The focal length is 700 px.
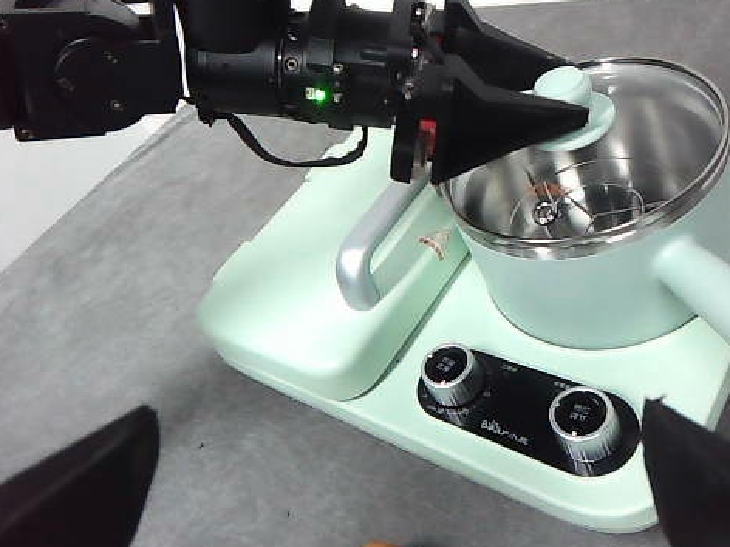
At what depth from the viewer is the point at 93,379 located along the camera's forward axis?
0.666m

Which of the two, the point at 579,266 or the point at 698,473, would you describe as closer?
the point at 698,473

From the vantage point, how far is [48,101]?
0.325 m

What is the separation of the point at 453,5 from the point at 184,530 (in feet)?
1.283

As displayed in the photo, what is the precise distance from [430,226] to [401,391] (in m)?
0.115

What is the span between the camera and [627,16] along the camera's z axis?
0.720 metres

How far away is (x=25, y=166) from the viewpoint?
155.6cm

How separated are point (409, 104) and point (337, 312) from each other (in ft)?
0.559

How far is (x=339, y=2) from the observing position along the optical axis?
0.327 meters

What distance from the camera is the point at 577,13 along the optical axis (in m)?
0.763

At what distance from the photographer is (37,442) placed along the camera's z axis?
636 millimetres

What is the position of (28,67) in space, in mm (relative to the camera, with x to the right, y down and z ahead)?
(-148, -91, 315)

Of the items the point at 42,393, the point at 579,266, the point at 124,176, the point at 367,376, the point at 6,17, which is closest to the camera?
the point at 6,17

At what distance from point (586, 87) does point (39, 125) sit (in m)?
0.266

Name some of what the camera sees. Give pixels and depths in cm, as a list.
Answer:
- steamer (603,277): 34.9 cm

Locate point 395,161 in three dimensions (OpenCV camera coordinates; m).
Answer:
(0.015, -0.056, 0.348)

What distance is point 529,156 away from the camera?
404mm

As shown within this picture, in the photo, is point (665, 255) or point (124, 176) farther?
point (124, 176)
